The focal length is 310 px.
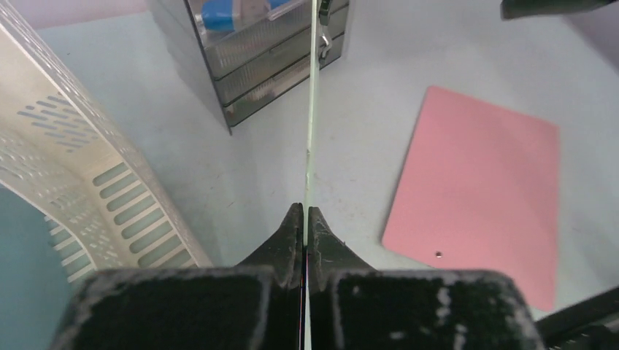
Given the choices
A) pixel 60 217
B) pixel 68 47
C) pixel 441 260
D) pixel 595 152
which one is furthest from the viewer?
pixel 68 47

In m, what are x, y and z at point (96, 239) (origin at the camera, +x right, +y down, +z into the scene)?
(-0.239, 0.071, 0.346)

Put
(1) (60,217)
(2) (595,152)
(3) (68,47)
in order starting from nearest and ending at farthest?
1. (1) (60,217)
2. (2) (595,152)
3. (3) (68,47)

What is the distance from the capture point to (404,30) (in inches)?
23.51

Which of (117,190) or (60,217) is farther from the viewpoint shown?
(117,190)

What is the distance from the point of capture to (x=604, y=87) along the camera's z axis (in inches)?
21.62

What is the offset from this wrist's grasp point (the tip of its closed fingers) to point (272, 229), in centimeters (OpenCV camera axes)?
(-4.9, 5.3, 26.7)

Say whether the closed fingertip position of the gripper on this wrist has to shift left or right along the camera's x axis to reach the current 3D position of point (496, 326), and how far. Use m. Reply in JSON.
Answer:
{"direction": "right", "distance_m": 0.020}

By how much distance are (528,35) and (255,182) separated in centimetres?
59.9

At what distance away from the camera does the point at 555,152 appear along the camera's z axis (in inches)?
18.97

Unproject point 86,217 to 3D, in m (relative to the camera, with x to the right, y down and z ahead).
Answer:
(-0.259, 0.048, 0.359)

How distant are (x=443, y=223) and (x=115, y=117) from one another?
1.684 feet

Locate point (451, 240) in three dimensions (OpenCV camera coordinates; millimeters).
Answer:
(184, 85, 410)

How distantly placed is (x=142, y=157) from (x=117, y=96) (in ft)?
0.477

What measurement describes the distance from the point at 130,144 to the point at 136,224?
11.1cm

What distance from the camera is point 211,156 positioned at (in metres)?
0.462

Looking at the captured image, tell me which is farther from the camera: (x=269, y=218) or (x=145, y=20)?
(x=145, y=20)

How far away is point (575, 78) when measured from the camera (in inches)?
21.91

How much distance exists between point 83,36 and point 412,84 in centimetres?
59.6

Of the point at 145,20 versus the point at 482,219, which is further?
the point at 145,20

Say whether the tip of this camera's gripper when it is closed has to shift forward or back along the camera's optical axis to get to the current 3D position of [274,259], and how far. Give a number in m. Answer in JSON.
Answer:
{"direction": "back", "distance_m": 0.065}

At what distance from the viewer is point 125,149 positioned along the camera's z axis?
1.119ft

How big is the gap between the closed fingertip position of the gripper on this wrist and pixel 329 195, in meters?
0.292

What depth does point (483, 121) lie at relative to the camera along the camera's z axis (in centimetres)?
50.4

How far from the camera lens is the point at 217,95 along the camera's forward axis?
1.308 ft

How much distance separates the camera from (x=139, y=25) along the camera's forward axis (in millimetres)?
580

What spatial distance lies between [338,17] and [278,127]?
0.610 ft
